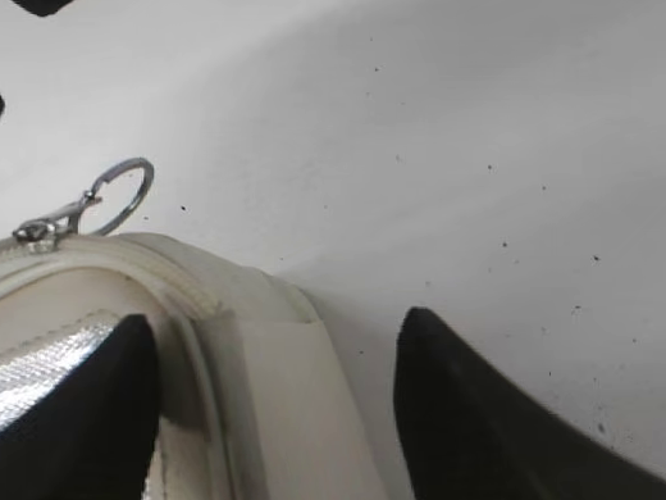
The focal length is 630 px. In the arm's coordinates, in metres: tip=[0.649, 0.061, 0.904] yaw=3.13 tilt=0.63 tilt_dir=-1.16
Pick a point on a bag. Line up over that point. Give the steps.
Bag: at (40, 441)
Spot straight below the gripper: (365, 343)
Offset right in the image ≈ -0.017 m
Offset up in the image ≈ -0.006 m
Image right, in the arm's axes = (cos(yaw), sin(yaw)) = (cos(3.13), sin(3.13)) = (-1.000, 0.012)
Image up, in the arm's axes = (-sin(yaw), cos(yaw)) = (-0.012, -1.000)
Move = offset right × image right + offset up × image up = -0.017 × (-1.000, 0.012) + (-0.006) × (-0.012, -1.000) = (0.017, 0.006) m
New position = tip + move = (0.649, 0.061) + (0.017, 0.006) = (0.666, 0.067) m
Length of the move = √(0.017² + 0.006²) = 0.018 m
Lined up before the move (within 0.02 m)? 0.018 < 0.02, so yes
